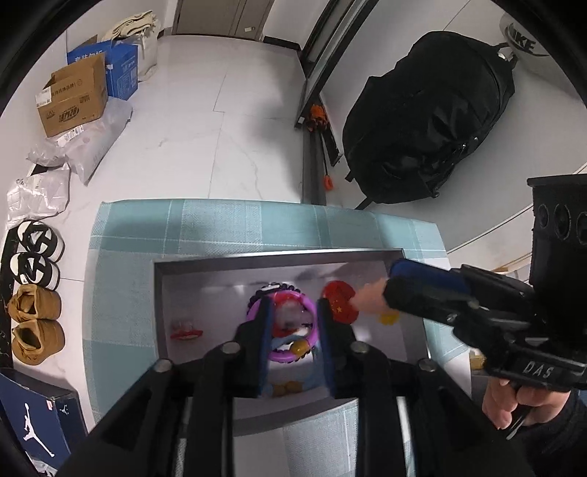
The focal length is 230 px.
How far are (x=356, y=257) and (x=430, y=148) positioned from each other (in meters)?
0.321

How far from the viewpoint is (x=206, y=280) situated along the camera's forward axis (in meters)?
0.147

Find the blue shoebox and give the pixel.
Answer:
(35, 422)

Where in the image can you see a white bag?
[521, 36]

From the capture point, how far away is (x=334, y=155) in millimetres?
880

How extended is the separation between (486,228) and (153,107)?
4.126 ft

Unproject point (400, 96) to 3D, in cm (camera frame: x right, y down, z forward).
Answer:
(21.3, -30.7, 33.6)

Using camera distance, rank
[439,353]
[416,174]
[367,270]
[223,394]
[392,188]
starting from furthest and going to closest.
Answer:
1. [392,188]
2. [416,174]
3. [439,353]
4. [367,270]
5. [223,394]

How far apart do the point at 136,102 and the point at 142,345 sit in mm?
1157

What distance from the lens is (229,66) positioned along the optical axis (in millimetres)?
1058

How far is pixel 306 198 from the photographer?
2.605 ft

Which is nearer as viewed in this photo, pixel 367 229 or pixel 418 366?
pixel 418 366

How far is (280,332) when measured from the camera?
0.143 meters

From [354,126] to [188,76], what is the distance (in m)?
1.087

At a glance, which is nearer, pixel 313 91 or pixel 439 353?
pixel 439 353

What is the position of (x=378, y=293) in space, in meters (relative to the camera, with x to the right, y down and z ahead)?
(0.050, 0.026, 0.124)

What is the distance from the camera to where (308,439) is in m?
0.141

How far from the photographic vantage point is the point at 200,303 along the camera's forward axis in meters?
0.148

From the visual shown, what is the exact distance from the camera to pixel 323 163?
87.2 centimetres
